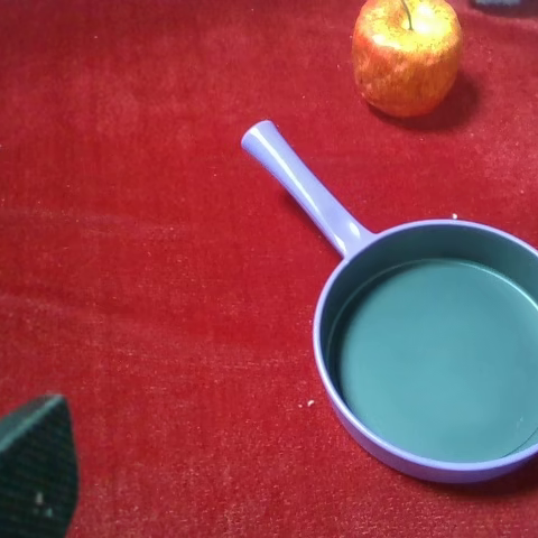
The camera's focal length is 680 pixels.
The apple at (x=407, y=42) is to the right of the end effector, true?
yes
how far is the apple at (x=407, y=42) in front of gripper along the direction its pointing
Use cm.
35.0
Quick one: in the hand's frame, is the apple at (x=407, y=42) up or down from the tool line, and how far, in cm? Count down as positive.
-4.1
